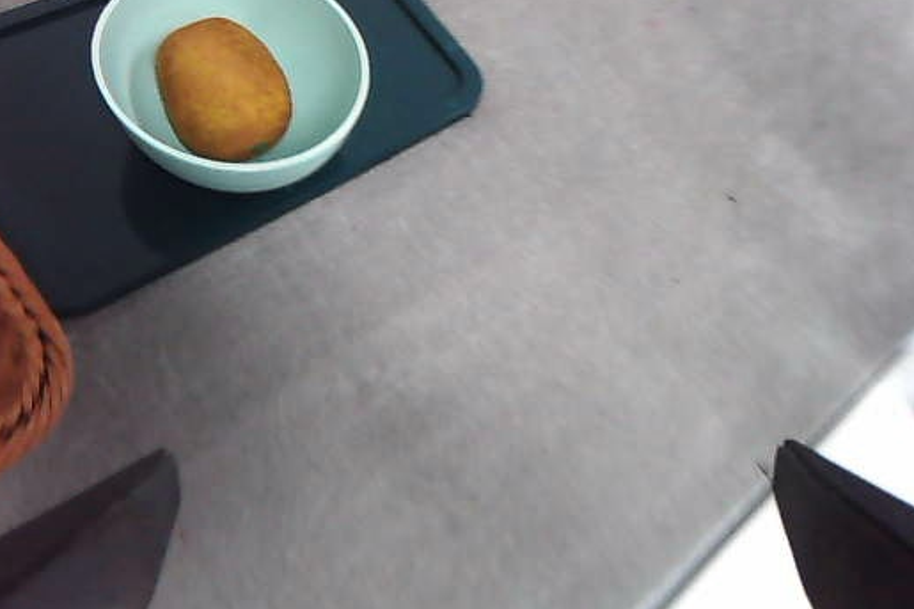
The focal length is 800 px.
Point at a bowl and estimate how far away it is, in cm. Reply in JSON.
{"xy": [291, 15], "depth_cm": 41.1}
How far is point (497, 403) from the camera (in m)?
0.391
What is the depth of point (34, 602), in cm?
9.0
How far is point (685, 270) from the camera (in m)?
0.454
